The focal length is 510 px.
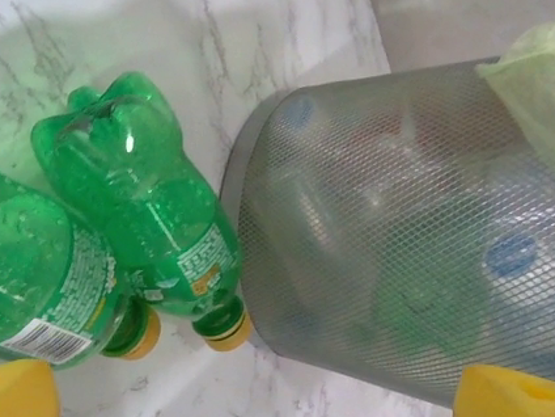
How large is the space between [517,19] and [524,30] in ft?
0.050

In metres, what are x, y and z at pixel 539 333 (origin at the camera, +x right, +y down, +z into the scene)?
(0.118, 0.056, 0.233)

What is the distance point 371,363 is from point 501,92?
16.9cm

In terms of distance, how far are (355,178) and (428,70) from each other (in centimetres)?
9.0

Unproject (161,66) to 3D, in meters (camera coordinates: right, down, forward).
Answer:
(-0.066, -0.080, 0.289)

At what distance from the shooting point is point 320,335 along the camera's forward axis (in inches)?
12.47

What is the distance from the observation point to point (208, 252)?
0.238m

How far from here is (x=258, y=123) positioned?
34.9 centimetres

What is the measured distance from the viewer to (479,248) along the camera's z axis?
243 millimetres

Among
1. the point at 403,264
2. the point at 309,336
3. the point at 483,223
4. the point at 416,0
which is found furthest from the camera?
the point at 416,0

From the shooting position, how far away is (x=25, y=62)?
0.219 m

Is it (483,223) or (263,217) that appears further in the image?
(263,217)

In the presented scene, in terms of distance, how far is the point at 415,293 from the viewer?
0.264 m

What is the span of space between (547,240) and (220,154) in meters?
0.196

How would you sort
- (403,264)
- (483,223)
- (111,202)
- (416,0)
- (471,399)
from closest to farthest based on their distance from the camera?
(471,399) → (111,202) → (483,223) → (403,264) → (416,0)

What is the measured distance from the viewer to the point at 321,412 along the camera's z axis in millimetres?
490

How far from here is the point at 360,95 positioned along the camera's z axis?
0.322 m

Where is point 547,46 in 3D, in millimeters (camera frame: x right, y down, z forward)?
(127, -76, 249)

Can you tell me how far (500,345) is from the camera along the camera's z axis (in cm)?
24.6

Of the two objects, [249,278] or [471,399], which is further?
[249,278]

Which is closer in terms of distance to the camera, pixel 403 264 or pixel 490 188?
pixel 490 188

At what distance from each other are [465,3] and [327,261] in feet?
1.224

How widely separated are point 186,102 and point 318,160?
0.086m
